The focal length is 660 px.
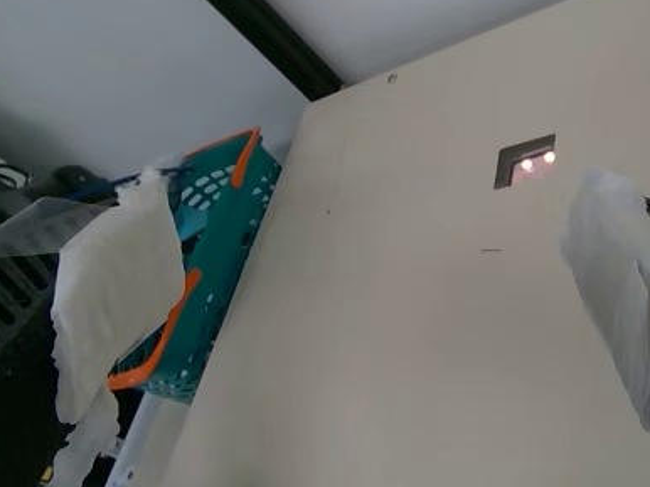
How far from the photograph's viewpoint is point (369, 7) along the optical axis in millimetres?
850

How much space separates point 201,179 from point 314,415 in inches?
22.26

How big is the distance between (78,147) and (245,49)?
0.542m

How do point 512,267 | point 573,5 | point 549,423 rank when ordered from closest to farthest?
point 549,423 → point 512,267 → point 573,5

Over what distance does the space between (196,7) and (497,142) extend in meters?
0.514

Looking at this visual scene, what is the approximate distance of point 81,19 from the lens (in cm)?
103.9

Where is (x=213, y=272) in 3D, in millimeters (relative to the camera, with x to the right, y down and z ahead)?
(-132, 34, 825)

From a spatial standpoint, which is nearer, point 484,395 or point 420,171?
point 484,395

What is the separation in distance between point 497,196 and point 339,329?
20.5 centimetres

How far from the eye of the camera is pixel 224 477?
2.199ft

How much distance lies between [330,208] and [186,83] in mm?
440

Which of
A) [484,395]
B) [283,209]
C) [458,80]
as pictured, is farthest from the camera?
[283,209]

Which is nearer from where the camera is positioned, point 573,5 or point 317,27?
point 573,5

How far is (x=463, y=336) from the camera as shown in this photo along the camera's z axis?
0.555m

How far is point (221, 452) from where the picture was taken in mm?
695

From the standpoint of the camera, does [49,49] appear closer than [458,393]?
No

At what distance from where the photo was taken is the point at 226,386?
0.748 m

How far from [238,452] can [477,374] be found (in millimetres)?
275

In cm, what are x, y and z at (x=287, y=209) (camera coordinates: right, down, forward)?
(-4.6, -4.4, 86.2)

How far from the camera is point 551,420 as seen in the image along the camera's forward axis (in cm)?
46.0

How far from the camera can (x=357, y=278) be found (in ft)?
2.262

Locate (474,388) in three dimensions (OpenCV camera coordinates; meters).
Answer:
(0.119, 0.115, 0.521)

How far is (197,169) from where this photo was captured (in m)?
1.075
